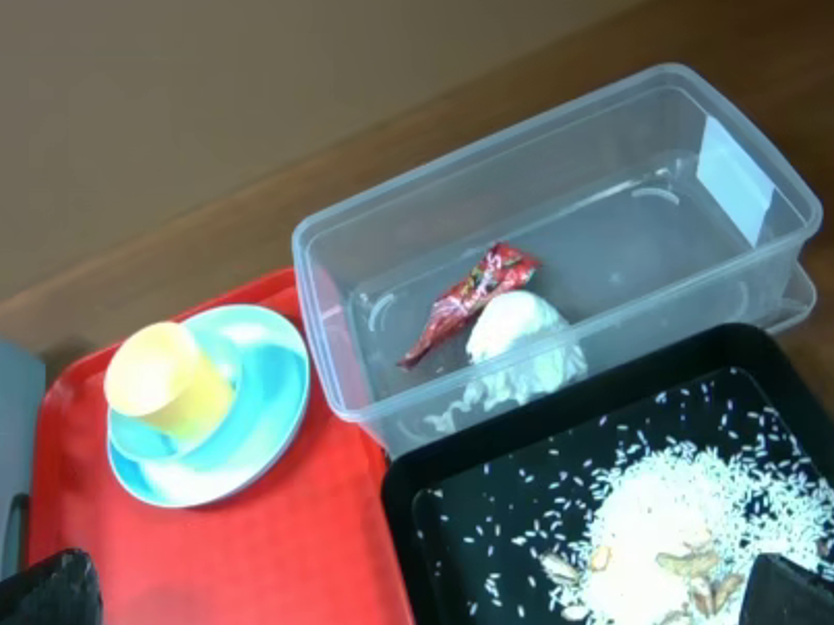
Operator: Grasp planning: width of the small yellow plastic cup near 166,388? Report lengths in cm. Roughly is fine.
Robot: about 9 cm
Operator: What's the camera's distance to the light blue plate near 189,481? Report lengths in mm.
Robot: about 520 mm
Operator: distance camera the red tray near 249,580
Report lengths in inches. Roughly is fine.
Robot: about 19 in
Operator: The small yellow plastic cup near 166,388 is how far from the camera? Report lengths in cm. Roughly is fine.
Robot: about 47 cm
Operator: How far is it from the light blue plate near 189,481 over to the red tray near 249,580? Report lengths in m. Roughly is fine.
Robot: about 0.10 m
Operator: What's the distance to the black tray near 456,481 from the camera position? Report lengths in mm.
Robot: about 466 mm
